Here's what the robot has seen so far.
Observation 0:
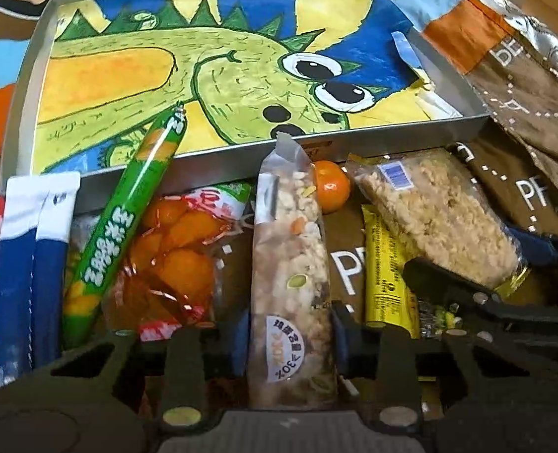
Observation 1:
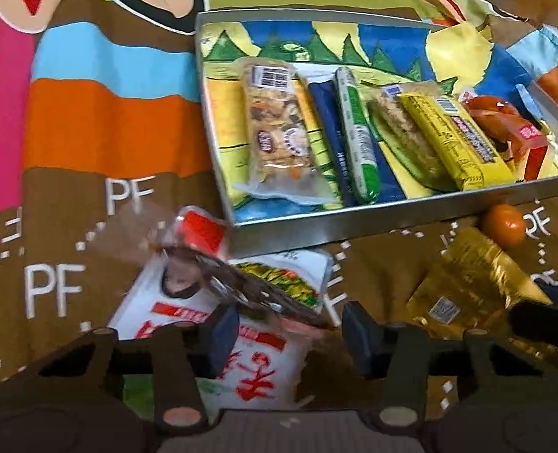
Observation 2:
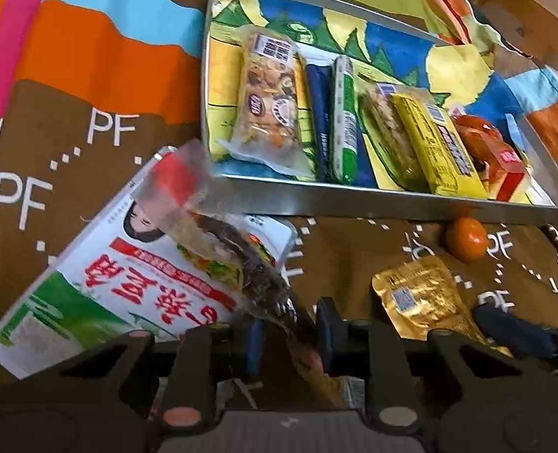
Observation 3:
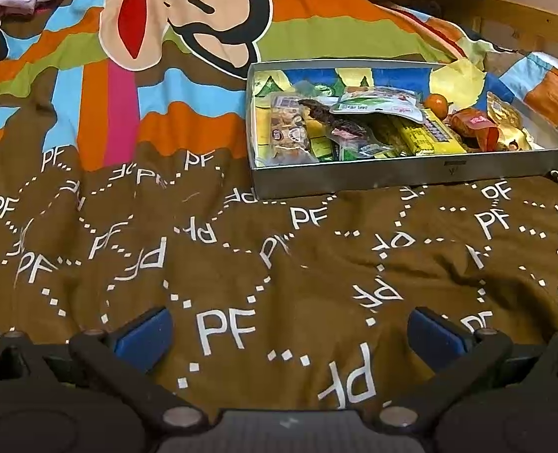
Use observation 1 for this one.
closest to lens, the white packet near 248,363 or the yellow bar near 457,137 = the white packet
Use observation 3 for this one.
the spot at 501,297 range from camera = 19.7 cm
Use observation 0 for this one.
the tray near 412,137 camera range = 24.5 cm
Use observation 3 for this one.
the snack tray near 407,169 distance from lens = 31.0 cm
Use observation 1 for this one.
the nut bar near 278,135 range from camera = 21.6 cm
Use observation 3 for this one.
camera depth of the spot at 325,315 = 18.2 cm
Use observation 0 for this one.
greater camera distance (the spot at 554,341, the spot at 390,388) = the spot at 554,341
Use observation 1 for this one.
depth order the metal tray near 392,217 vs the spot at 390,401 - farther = the metal tray near 392,217
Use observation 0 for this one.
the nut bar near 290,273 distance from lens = 14.6 cm
